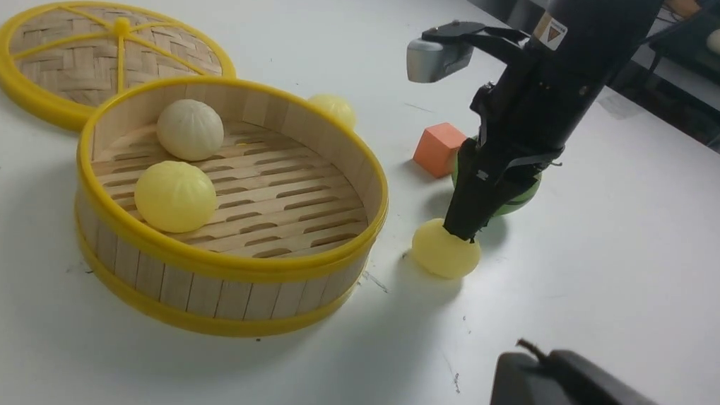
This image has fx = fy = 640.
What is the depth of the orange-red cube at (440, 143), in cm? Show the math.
Actual span: about 5.2 cm
Endpoints: (428, 172), (449, 124)
Span in the image = sqrt((449 - 428)^2 + (172 - 124)^2) = 52 px
Depth = focal length * actual span / span in the image = 640 * 5.2 / 52 = 64.0 cm
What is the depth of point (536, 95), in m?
0.396
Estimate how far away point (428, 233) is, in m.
0.502
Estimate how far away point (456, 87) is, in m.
0.830
